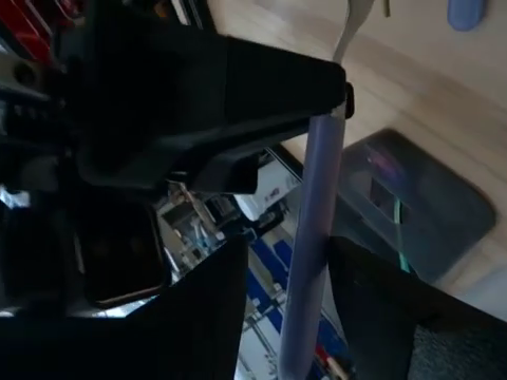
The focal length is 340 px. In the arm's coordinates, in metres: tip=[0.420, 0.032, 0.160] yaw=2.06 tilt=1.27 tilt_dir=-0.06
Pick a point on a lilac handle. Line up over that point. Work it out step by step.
Lilac handle: at (313, 211)
Going straight down, the gripper lands at: (297, 251)
Error right in the image: about -0.007 m (measured in the arm's xy plane; from this camera angle, the point appears right of the landing spot)
Error up in the image: about 0.008 m
Image right, in the arm's axes = (cos(yaw), sin(yaw)) = (cos(2.06), sin(2.06)) = (-0.470, 0.883)
Image up, in the arm's axes = (-sin(yaw), cos(yaw)) = (-0.883, -0.470)
Move = error right * image right + error up * image up = -0.007 * (-0.470, 0.883) + 0.008 * (-0.883, -0.470) = (-0.004, -0.010) m
New position = tip + move = (0.420, 0.032) + (-0.004, -0.010) = (0.416, 0.022) m
Length of the move = sqrt((-0.004)^2 + (-0.010)^2) = 0.011 m
Lined up to begin with (within 0.02 m)? 0.011 < 0.02, so yes
